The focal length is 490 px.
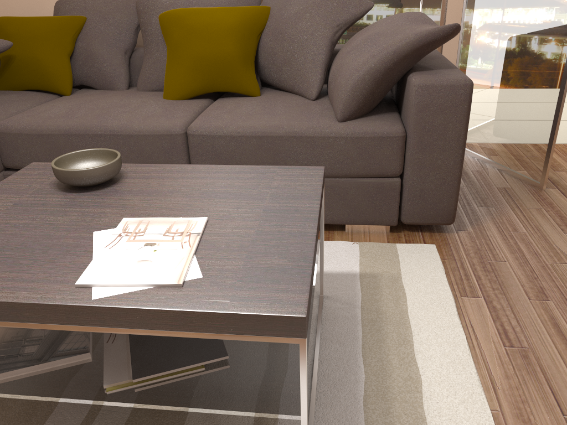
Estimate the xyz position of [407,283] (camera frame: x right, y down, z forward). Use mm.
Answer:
(514, 293, 2041)

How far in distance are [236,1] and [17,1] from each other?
1.77 metres

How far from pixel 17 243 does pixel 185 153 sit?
1.17m

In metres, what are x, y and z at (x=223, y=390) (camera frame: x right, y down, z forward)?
(-0.15, 0.43, 1.19)

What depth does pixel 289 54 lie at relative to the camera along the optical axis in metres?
2.63

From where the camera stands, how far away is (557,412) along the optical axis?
143 cm

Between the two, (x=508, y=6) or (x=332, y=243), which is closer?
(x=332, y=243)

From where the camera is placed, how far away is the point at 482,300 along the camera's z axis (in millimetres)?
1931

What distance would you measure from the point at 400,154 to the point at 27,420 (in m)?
1.75

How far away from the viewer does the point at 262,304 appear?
1.02 metres

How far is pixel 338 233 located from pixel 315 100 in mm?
700

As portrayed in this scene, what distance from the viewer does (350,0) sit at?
255 centimetres

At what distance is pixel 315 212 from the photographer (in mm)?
1401

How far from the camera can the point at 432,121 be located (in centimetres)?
216

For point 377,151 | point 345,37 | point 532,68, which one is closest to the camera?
point 377,151

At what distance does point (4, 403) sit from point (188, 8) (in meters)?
2.19

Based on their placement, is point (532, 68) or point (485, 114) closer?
point (532, 68)

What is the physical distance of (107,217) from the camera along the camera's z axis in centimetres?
141

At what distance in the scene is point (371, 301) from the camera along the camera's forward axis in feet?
6.34

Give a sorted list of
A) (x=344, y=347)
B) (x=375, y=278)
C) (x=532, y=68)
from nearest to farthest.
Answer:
1. (x=344, y=347)
2. (x=375, y=278)
3. (x=532, y=68)

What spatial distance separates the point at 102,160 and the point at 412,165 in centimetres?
134

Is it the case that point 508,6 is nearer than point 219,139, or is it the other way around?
point 219,139

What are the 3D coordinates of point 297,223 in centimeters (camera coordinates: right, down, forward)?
(4, 3, 134)
